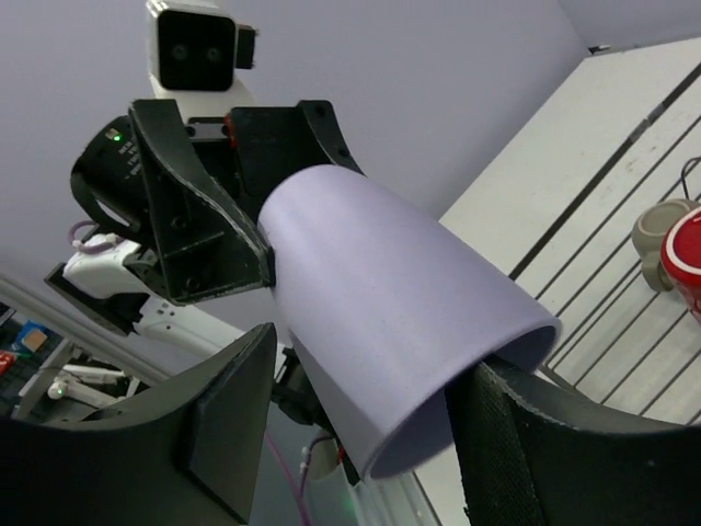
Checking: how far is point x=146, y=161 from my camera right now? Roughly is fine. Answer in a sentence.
Point x=146, y=161 appears at a camera distance of 197 millimetres.
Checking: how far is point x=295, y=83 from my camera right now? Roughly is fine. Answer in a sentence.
Point x=295, y=83 appears at a camera distance of 727 millimetres.
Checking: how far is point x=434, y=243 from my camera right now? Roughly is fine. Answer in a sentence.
Point x=434, y=243 appears at a camera distance of 137 millimetres.
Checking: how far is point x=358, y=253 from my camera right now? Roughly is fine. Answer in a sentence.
Point x=358, y=253 appears at a camera distance of 133 millimetres.
